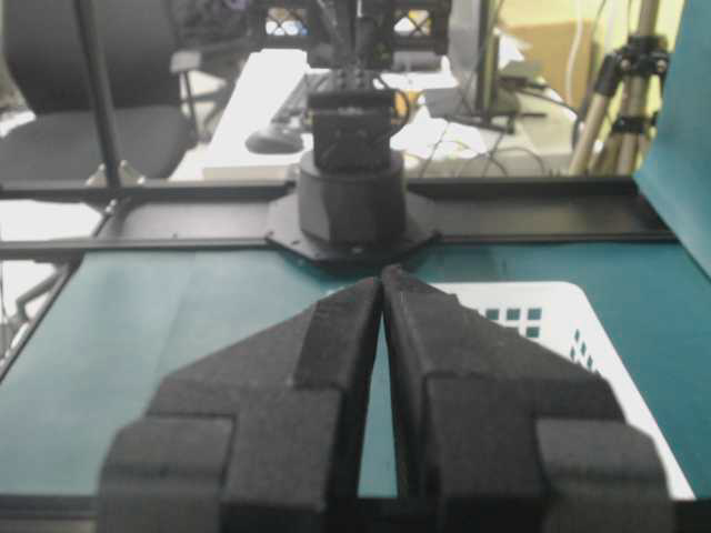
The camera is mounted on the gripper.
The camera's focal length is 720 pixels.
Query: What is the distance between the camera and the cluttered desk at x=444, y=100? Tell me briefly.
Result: The depth is 145 centimeters.
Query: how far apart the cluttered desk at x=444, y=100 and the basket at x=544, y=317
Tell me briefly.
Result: approx 96 centimeters
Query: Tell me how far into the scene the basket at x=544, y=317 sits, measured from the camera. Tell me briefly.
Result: 57 centimeters or so.
